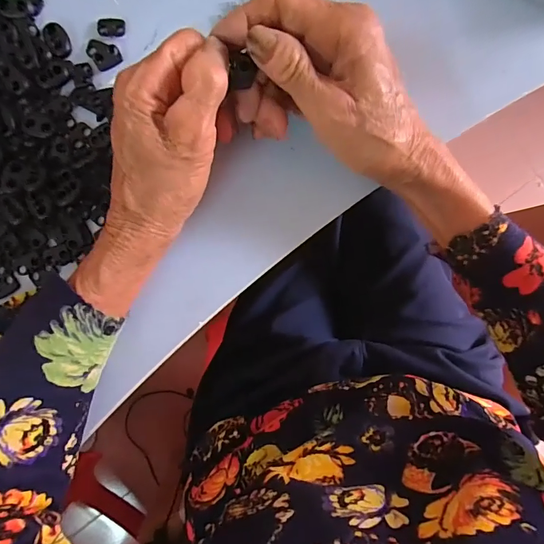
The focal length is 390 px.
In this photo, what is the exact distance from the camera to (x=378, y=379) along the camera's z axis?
13.37 inches

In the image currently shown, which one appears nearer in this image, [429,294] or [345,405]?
[345,405]

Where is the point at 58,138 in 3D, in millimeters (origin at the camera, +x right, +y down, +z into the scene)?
(-141, -87, 271)

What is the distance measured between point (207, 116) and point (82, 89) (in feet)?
0.395

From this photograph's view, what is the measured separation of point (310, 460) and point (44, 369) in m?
0.195

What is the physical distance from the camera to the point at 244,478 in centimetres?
32.7

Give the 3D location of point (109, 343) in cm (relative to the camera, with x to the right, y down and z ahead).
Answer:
(-10.1, 4.5, 24.3)

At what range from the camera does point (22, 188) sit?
26.3 cm

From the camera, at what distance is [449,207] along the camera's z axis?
0.788 feet

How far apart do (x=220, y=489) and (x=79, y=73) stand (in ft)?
1.097

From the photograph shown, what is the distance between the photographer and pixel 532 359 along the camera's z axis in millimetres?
260

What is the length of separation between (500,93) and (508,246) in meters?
0.117

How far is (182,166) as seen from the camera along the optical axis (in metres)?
0.211

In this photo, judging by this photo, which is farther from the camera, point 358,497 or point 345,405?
point 345,405

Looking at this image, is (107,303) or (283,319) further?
(283,319)

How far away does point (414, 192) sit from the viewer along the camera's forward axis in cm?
24.3

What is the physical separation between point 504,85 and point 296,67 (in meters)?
0.164

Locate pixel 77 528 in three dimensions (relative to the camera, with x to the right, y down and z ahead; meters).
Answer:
(-0.470, 0.624, 0.916)

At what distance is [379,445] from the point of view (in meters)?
0.287

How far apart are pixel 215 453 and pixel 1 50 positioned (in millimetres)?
350

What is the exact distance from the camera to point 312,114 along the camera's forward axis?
21.9 centimetres

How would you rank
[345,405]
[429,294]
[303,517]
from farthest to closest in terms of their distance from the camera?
1. [429,294]
2. [345,405]
3. [303,517]

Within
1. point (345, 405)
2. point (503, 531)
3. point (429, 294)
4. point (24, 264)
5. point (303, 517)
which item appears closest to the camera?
point (503, 531)
